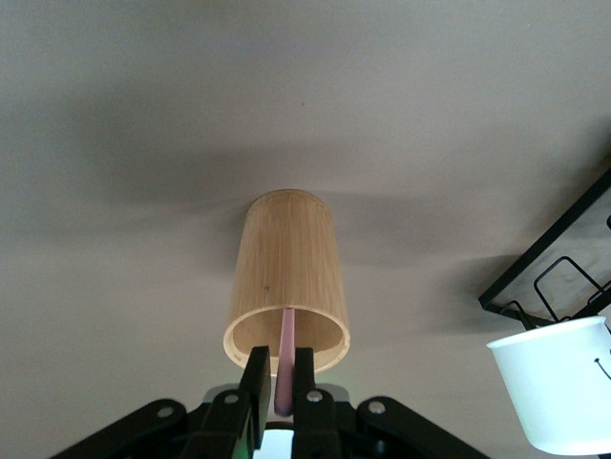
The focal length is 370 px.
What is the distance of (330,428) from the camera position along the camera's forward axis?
0.318 ft

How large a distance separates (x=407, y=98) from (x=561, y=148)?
0.458ft

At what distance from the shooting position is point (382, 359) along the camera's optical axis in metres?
0.48

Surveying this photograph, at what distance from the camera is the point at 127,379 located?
19.50 inches

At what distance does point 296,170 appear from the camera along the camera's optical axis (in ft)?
0.99

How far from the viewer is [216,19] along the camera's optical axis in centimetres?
23.4

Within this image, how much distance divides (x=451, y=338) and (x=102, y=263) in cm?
40.5

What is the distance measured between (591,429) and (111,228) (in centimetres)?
41.2

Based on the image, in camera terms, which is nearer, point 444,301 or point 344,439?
point 344,439

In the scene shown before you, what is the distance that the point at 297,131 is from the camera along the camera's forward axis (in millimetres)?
282

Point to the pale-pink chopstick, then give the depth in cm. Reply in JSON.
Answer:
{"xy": [285, 359], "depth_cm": 15.5}

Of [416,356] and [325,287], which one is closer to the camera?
[325,287]

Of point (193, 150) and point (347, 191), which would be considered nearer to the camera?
point (193, 150)

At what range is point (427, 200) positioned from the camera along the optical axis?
0.33 metres

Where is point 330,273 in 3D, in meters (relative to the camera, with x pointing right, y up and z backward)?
(0.016, -0.029, -0.255)

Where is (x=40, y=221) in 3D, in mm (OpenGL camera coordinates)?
(-240, 9, -329)

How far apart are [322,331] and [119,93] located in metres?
0.23

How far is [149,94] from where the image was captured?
0.26 m
